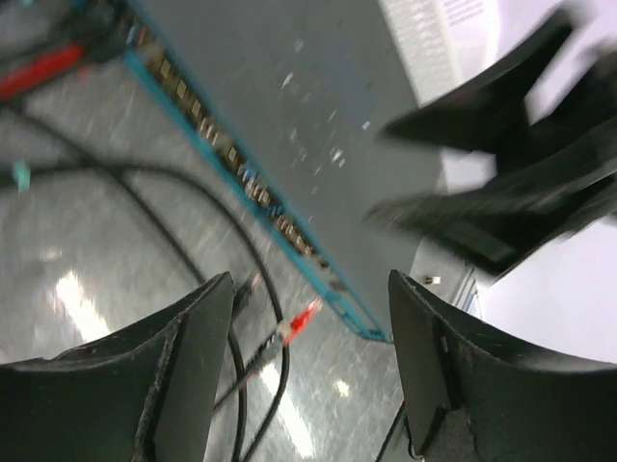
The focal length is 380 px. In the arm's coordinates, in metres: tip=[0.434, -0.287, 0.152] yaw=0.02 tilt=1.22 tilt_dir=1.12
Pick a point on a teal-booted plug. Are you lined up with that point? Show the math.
Teal-booted plug: pixel (20, 172)
Spot straight below the gripper: (139, 279)
Error right in the image ~ -0.067 m
Error up in the image ~ 0.054 m
Image right, in the arm's axes = (cos(yaw), sin(yaw)) = (cos(0.02), sin(0.02)) = (1.000, 0.020)
Image up, in the arm's axes = (-sin(yaw), cos(yaw)) = (-0.020, 1.000)
Move = error right * image right + error up * image up = -0.067 * (1.000, 0.020) + 0.054 * (-0.020, 1.000) = (-0.068, 0.053) m
Target = tip + move = (0.434, -0.287) + (-0.068, 0.053) = (0.366, -0.234) m
Distance to move = sqrt((-0.068)**2 + 0.053**2) = 0.086 m
Lined up (within 0.02 m)? 0.086 >= 0.02, so no
